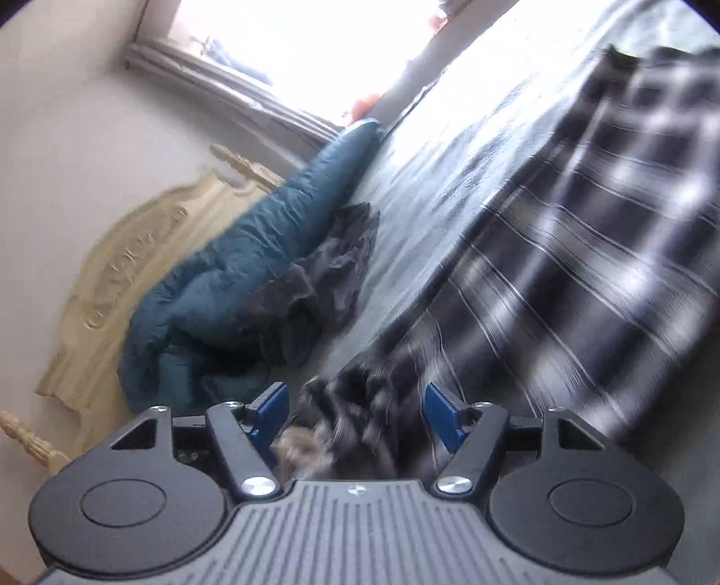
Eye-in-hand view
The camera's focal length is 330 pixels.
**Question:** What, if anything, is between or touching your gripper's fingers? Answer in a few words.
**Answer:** Bunched dark plaid fabric

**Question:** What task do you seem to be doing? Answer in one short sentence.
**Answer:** I seem to be arranging a plaid blanket on a bed.

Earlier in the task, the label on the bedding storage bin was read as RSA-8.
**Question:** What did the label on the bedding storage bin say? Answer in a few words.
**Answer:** RSA-8

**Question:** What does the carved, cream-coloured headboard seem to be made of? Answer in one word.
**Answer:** Wood

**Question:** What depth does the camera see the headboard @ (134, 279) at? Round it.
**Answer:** It's about 119 centimetres away.

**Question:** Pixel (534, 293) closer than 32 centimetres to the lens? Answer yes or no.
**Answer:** Yes.

